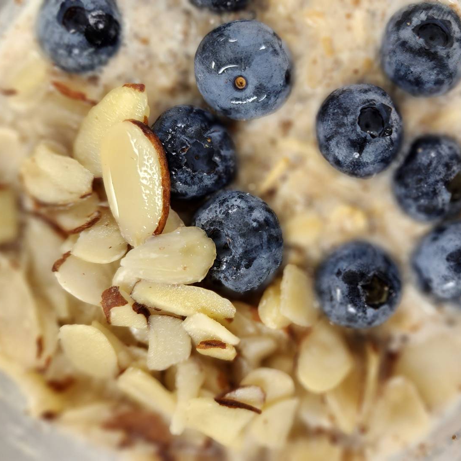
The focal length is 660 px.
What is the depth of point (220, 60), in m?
0.103
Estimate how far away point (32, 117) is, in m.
0.119
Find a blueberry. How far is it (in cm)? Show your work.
Location: (242, 240)
Opposite edges: (228, 191), (255, 289)
Size in the image = √((255 − 228)² + (289 − 191)²) = 102 px
True size ≈ 1.6 cm
Distance = focal length × true size / size in the image = 660 × 1.6 / 102 = 10.4 cm
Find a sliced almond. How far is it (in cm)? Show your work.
Location: (136, 179)
Opposite edges: (126, 120), (144, 240)
Size in the image = √((144 − 126)² + (240 − 120)²) = 121 px
True size ≈ 1.9 cm
Distance = focal length × true size / size in the image = 660 × 1.9 / 121 = 10.4 cm
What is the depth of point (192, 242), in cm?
10.3
